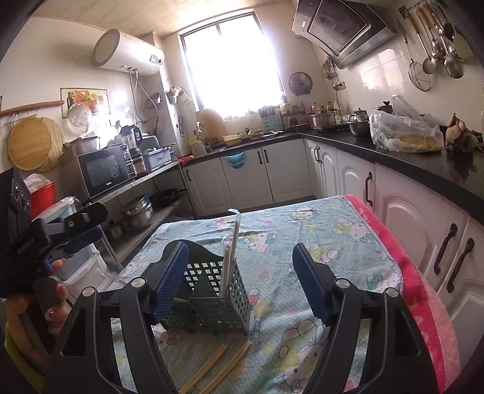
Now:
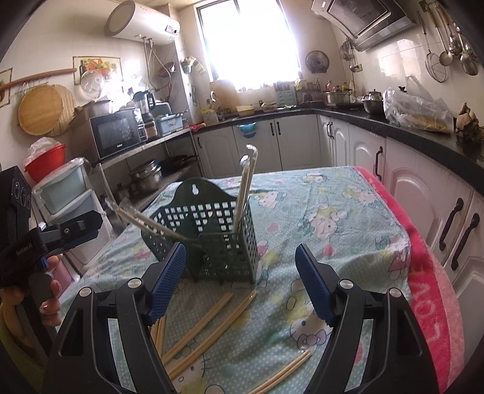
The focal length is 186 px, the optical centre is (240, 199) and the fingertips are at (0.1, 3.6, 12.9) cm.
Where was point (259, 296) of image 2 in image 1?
[253, 346]
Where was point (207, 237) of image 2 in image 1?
[197, 300]
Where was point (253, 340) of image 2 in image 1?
[249, 387]
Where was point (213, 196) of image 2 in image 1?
[200, 256]
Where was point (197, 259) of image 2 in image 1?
[191, 314]
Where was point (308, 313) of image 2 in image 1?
[299, 361]
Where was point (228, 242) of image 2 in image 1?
[218, 304]
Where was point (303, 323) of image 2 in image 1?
[295, 370]
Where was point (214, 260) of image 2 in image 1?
[206, 318]
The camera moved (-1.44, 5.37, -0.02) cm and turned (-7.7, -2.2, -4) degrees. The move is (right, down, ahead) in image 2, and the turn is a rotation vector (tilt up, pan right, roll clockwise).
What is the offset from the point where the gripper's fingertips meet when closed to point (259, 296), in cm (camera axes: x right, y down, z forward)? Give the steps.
Same point in image 1: (253, 346)
Lens distortion: too large to triangulate
Depth: about 25.2 cm
Right of the camera: about 2.8 cm
Down from the camera: about 14.5 cm
Offset = (right, down, depth) - fingertips = (2.8, 14.5, 25.2) - (0.1, 3.6, 12.9) = (2.7, 10.9, 12.3) cm
Would closing now pinch that exact spot? no
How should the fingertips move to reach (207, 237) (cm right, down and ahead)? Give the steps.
Same point in image 1: (197, 300)
Lens distortion: too large to triangulate
Depth: about 24.9 cm
Right of the camera = (x - centre x) * depth / focal length = (207 - 240) * 24.9 / 186 = -4.4 cm
Down from the camera = (y - centre y) * depth / focal length = (237 - 199) * 24.9 / 186 = 5.1 cm
Offset = (right, down, depth) - fingertips = (-4.4, 5.1, 24.9) - (0.1, 3.6, 12.9) = (-4.5, 1.5, 12.0) cm
Would closing now pinch that exact spot? no
